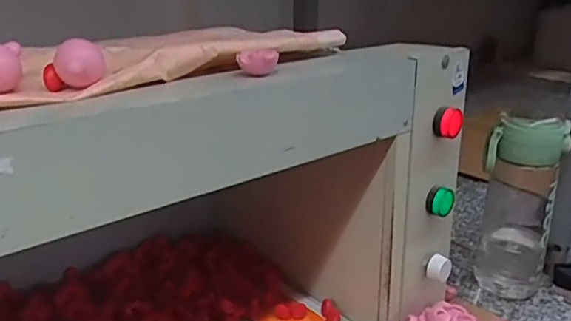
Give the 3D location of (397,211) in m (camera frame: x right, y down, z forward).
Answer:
(0.097, 0.044, 0.458)

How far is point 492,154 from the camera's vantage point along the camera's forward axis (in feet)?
1.806

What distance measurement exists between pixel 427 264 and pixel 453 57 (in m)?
0.203

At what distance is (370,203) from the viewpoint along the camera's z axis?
504 mm

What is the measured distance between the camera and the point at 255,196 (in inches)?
23.09

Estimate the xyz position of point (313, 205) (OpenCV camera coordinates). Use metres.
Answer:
(0.030, 0.047, 0.556)

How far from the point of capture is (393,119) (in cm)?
43.9

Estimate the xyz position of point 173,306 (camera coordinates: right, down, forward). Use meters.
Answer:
(-0.112, 0.146, 0.531)

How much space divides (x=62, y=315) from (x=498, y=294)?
1.522ft

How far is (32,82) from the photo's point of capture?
33.0 cm

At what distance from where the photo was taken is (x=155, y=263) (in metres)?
0.593

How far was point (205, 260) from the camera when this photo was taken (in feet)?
2.011

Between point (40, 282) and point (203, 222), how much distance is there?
186 millimetres

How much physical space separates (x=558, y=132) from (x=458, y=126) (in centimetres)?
13.1

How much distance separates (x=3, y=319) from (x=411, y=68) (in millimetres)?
438

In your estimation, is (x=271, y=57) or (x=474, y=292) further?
(x=474, y=292)

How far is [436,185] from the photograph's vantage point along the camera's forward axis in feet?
1.636

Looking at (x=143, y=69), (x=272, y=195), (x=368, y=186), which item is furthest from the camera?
(x=272, y=195)

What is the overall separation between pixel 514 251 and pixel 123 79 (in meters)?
0.474

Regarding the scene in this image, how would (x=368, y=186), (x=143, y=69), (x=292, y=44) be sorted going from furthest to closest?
1. (x=368, y=186)
2. (x=292, y=44)
3. (x=143, y=69)

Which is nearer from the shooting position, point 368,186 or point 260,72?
point 260,72

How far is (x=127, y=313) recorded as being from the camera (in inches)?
20.29

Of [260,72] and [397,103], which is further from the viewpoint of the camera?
[397,103]
